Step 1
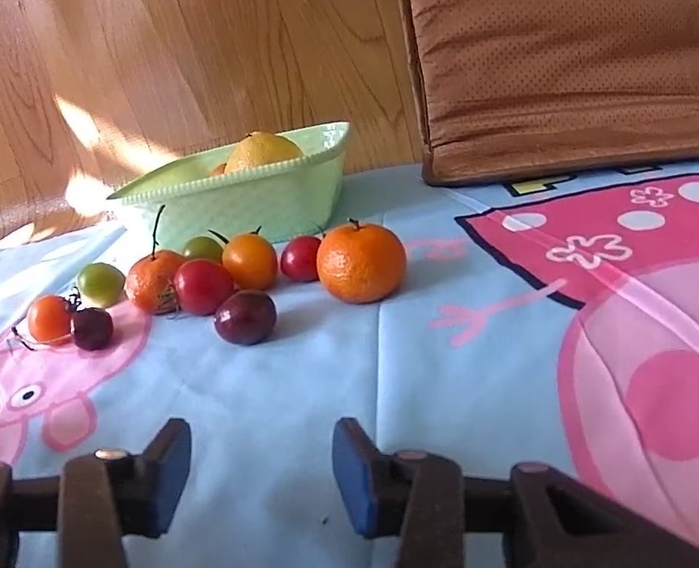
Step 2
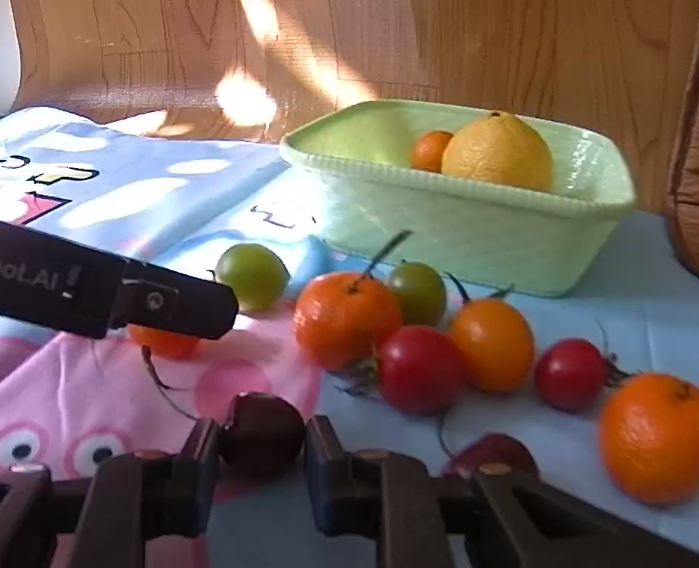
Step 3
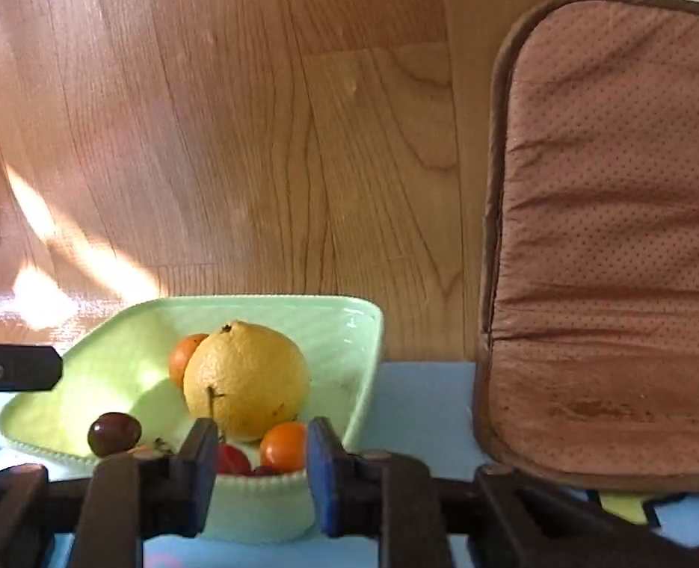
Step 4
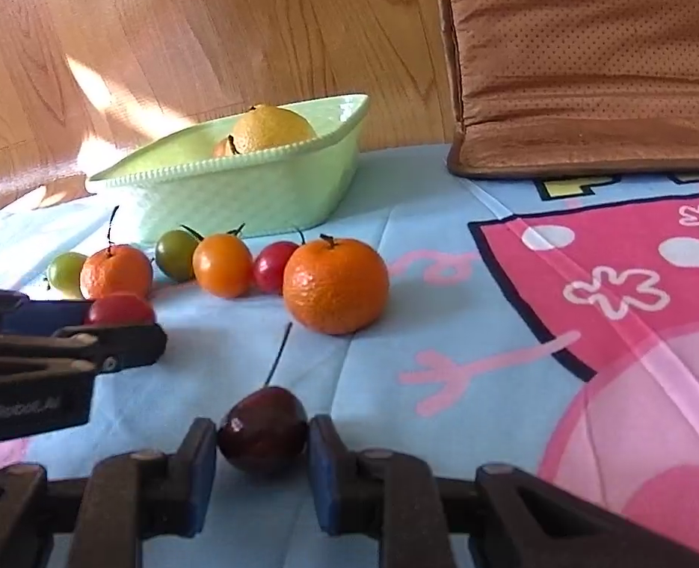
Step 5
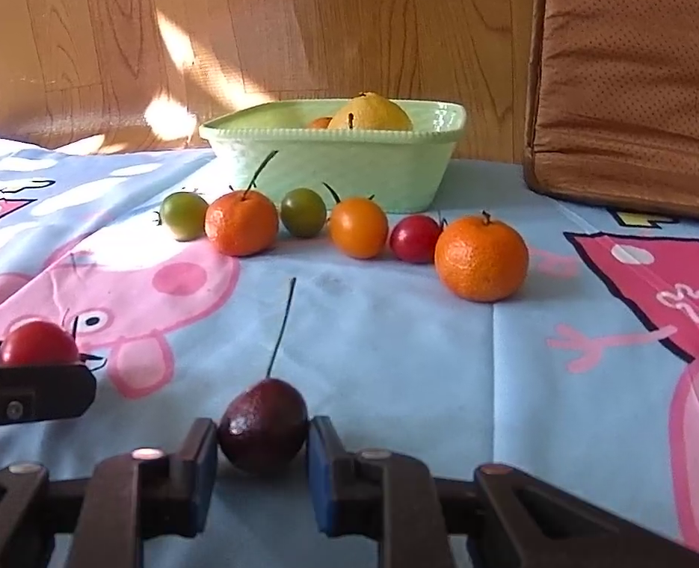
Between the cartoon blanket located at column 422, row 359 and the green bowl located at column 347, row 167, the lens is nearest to the cartoon blanket.
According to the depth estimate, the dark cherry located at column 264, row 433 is 13.5cm from the camera.
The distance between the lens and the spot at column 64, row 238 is 32.4cm.
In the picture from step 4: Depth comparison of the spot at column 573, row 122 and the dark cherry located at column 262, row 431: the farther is the spot at column 573, row 122.
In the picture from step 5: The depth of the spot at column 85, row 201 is 39.6cm.
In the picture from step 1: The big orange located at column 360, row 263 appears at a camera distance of 25.3cm.
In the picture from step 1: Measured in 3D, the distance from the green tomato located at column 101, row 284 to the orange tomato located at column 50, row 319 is 4.5cm.
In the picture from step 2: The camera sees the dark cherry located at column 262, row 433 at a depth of 13.5cm.
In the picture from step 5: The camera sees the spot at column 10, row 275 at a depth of 27.3cm.
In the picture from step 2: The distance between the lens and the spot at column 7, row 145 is 46.0cm.
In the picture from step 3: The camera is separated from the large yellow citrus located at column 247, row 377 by 26.6cm.
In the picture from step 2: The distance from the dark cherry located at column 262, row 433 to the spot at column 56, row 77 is 60.1cm.
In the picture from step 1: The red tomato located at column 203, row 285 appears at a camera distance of 27.9cm.
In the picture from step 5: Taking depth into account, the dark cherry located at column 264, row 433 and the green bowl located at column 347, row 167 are 22.8cm apart.
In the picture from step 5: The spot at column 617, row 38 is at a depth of 42.5cm.
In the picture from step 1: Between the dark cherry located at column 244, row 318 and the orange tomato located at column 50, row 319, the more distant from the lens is the orange tomato.
